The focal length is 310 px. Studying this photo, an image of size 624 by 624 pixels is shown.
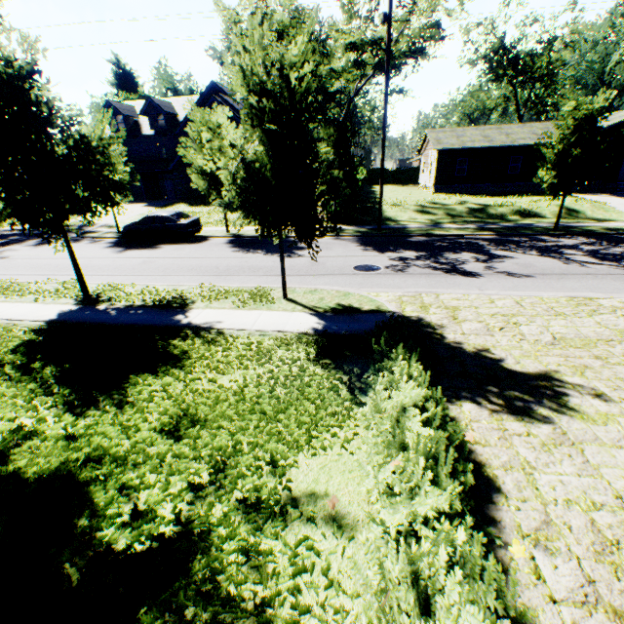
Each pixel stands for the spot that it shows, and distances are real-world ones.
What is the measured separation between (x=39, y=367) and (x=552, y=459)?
8.63 m

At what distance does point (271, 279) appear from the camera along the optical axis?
11.6 meters

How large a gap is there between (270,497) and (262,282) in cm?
883

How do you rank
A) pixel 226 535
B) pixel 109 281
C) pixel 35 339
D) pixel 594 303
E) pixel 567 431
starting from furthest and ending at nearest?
pixel 109 281, pixel 594 303, pixel 35 339, pixel 567 431, pixel 226 535

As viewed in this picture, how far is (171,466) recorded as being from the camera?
3.53 meters

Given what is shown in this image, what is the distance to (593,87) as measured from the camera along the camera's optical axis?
79.8 m

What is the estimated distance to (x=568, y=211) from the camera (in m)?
21.6

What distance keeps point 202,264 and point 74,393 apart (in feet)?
30.3

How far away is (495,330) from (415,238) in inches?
430

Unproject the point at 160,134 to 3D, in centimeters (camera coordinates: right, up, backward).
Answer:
(-1696, 1991, -3491)

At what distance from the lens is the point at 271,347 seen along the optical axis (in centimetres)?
680

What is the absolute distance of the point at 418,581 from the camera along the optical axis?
2.34m

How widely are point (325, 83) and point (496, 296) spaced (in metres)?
7.25

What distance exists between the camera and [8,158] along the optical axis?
8.47 metres

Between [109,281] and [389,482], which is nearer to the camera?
[389,482]

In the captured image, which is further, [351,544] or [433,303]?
[433,303]

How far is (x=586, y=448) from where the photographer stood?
393 centimetres

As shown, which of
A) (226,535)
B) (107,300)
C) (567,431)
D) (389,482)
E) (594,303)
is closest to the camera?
(226,535)

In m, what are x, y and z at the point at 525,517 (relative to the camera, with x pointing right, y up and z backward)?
(2.11, -2.03, -3.09)

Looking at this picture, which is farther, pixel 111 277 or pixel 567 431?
pixel 111 277

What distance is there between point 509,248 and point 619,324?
8.01 metres

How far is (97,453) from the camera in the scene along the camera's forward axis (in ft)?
12.5

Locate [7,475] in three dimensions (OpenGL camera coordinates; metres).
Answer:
(-3.37, -1.81, -3.46)
